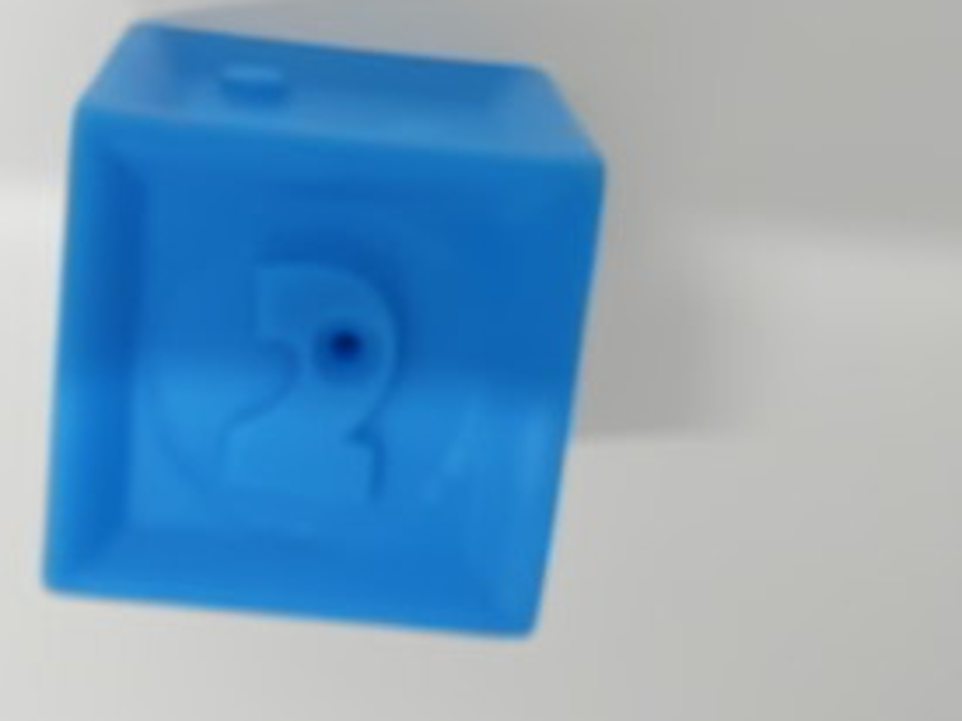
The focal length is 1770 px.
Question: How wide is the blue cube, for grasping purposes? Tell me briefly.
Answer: To grasp the blue cube, the gripper must open about 5.3 cm.

